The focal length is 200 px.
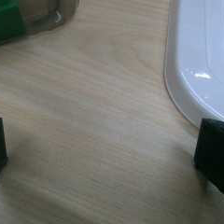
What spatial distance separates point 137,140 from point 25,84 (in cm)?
6.9

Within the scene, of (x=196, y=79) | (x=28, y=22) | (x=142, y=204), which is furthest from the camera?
(x=28, y=22)

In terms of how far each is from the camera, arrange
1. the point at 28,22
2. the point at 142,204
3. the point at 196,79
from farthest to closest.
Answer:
the point at 28,22 > the point at 196,79 > the point at 142,204

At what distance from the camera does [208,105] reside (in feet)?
0.34

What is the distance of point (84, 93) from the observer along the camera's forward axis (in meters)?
0.11

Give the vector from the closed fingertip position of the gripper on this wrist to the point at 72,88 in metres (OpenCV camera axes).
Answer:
(-0.015, -0.020, 0.001)

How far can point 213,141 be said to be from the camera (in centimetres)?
8.0

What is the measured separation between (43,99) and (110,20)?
76mm

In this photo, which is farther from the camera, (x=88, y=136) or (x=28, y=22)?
(x=28, y=22)

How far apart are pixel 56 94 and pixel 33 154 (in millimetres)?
35

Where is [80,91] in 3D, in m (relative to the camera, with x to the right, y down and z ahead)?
(-0.018, -0.011, 0.113)

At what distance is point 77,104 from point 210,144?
0.06 m

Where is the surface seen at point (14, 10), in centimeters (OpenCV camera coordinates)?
(-5.5, -5.8, 10.8)

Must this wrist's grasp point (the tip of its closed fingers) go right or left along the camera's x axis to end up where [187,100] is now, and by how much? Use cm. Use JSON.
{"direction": "right", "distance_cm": 4.6}

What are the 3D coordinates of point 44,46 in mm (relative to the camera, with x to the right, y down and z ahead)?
(-44, -43, 126)

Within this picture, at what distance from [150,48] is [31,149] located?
9.5 centimetres

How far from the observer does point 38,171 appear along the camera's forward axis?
0.297 ft

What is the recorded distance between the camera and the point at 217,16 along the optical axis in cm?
14.0

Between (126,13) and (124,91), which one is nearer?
(124,91)

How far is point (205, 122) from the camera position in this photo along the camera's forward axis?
8.3 centimetres

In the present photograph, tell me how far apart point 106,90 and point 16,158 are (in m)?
0.06

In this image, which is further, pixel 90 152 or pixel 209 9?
pixel 209 9

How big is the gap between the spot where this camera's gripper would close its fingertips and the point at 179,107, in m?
0.04

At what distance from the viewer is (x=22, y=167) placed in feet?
0.30

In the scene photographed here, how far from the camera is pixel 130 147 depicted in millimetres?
102

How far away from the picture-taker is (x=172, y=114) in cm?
11.4

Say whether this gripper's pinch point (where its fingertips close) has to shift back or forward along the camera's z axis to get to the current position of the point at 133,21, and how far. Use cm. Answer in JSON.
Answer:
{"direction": "forward", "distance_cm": 3.3}
